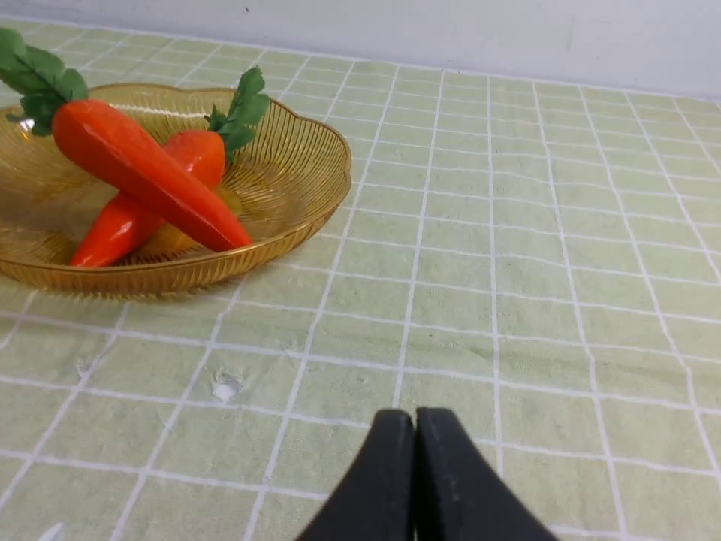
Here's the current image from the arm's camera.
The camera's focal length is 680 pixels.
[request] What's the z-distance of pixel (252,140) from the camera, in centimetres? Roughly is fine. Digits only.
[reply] 52
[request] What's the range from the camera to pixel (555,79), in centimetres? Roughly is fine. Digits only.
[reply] 74
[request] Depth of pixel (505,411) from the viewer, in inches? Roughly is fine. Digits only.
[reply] 13
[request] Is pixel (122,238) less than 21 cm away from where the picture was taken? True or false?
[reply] false
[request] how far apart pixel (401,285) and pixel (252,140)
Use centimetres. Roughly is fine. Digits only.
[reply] 19
